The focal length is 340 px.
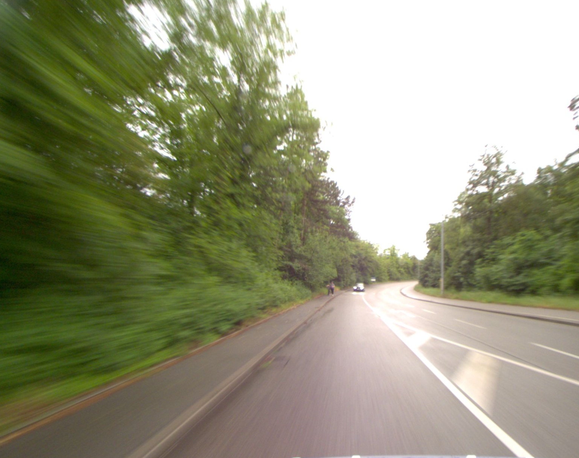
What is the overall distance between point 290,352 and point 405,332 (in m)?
4.51

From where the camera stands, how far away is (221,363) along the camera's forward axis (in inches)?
263

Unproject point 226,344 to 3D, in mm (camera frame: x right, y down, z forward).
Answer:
(-1523, 2899, 8693)

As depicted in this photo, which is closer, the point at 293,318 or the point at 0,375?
the point at 0,375

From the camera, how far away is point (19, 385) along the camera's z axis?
430 centimetres

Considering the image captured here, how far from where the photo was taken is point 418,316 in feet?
51.2

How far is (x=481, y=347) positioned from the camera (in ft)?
24.3

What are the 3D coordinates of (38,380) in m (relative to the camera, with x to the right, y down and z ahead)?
(-2.89, 1.81, 4.46)

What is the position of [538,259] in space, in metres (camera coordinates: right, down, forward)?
(15.97, 1.73, 19.24)

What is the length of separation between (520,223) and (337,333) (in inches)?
1083

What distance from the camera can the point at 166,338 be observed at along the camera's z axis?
6499 millimetres

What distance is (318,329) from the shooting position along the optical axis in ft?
38.3

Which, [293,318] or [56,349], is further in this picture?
[293,318]

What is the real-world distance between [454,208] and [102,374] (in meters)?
47.2

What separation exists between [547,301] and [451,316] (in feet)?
20.5

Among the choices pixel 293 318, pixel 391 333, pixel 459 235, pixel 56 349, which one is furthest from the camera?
pixel 459 235

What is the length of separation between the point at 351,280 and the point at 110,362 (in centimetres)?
6626

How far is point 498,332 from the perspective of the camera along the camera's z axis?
31.3 feet

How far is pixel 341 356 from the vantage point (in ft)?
23.9

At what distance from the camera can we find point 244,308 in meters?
10.4

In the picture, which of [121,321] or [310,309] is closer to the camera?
[121,321]

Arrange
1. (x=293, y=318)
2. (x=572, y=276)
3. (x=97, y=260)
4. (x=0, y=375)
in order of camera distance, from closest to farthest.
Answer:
1. (x=0, y=375)
2. (x=97, y=260)
3. (x=293, y=318)
4. (x=572, y=276)

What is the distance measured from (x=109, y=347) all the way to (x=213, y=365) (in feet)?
6.13
